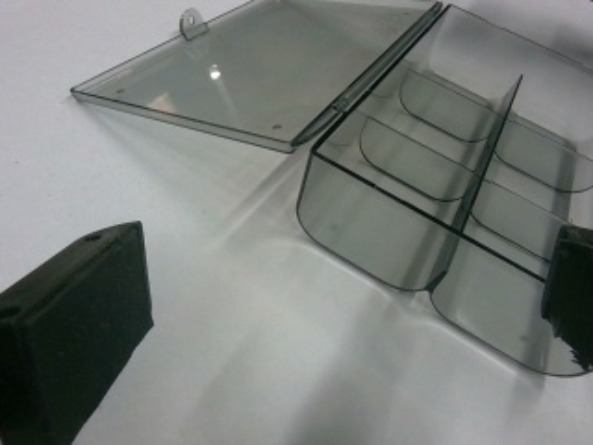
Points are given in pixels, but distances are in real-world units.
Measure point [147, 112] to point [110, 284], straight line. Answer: It's about 14.4 cm.
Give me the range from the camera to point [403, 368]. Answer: About 14.4 cm.
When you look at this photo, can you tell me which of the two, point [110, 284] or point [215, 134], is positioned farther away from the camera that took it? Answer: Point [215, 134] is deeper.
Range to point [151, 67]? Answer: Around 22.3 cm.
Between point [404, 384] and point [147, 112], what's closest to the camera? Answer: Point [404, 384] sits closer.
